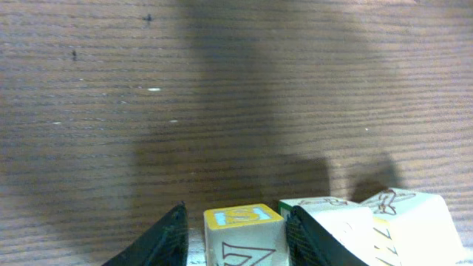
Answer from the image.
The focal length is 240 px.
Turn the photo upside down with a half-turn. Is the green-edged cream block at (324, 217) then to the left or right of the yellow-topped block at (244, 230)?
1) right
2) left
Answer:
2)
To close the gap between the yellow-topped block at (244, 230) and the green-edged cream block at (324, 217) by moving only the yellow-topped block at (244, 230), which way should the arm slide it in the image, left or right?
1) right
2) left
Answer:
1)
